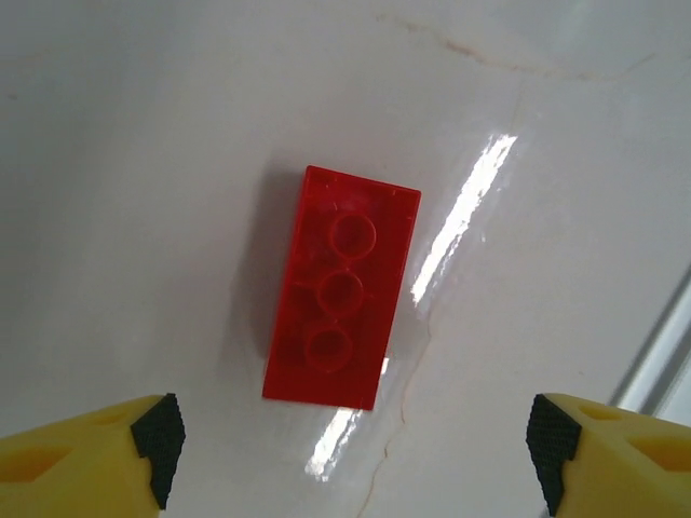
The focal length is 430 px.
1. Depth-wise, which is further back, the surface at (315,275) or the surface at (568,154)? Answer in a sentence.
It would be the surface at (568,154).
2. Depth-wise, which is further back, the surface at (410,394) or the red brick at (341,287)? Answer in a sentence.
It would be the surface at (410,394).
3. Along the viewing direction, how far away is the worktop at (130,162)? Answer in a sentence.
The depth is 12.2 centimeters.
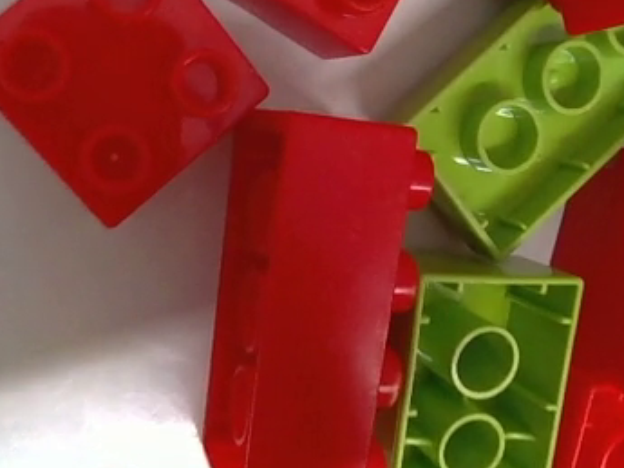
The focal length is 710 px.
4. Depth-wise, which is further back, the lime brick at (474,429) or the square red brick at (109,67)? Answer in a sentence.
It would be the lime brick.
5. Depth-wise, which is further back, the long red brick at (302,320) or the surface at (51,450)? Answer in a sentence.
It would be the surface at (51,450).
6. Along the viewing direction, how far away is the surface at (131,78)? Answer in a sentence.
The depth is 9.7 centimeters.
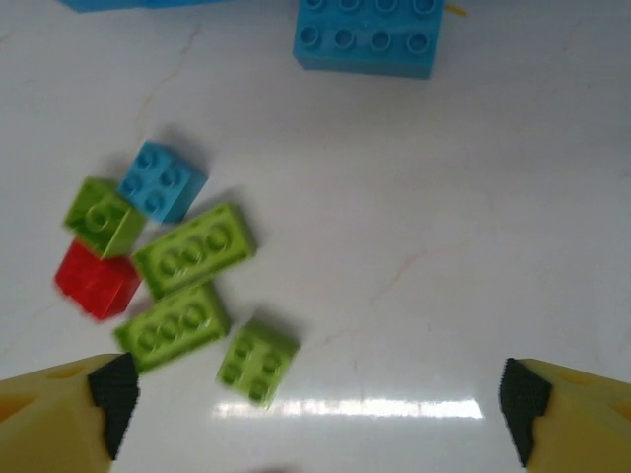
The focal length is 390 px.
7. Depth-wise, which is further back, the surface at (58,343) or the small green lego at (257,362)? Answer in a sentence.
It would be the surface at (58,343).
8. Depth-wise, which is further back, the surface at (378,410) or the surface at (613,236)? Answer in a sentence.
It would be the surface at (378,410).
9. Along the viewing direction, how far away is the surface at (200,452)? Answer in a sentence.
The depth is 22.8 centimeters.
